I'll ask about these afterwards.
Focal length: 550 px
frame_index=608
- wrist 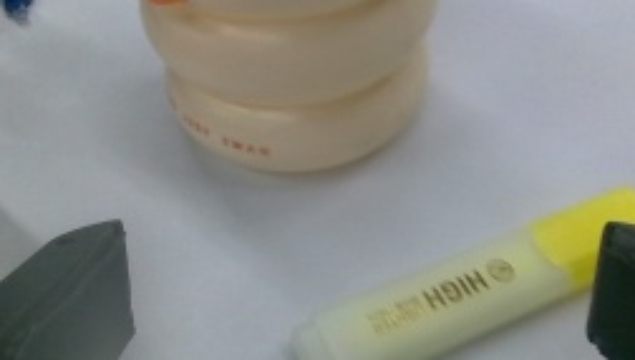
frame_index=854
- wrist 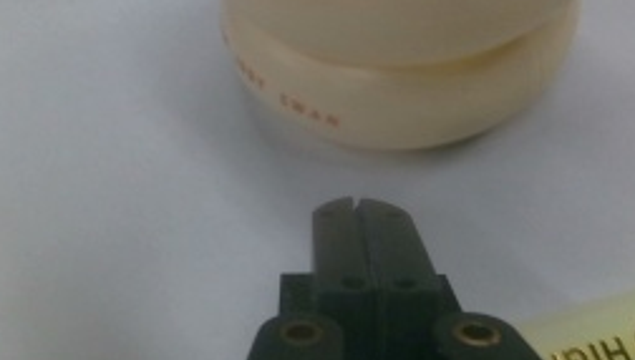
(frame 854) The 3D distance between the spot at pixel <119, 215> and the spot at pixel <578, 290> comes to 0.122m.
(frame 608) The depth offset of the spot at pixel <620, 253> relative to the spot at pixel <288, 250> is -0.100m.
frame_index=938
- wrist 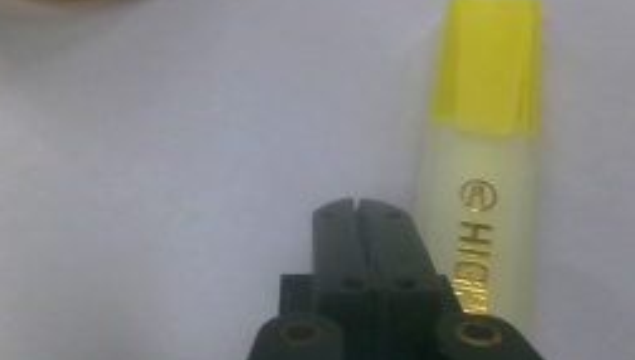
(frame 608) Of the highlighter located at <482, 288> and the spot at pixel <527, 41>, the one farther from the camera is the spot at pixel <527, 41>.
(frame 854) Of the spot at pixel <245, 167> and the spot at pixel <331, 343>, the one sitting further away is the spot at pixel <245, 167>.
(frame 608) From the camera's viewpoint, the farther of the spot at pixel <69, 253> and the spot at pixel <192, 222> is the spot at pixel <192, 222>.
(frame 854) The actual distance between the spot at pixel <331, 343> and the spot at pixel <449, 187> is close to 0.092m.
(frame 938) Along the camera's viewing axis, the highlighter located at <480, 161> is 0.121m out.
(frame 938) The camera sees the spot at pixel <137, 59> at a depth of 0.154m.
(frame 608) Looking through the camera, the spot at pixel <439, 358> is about 0.158m away.
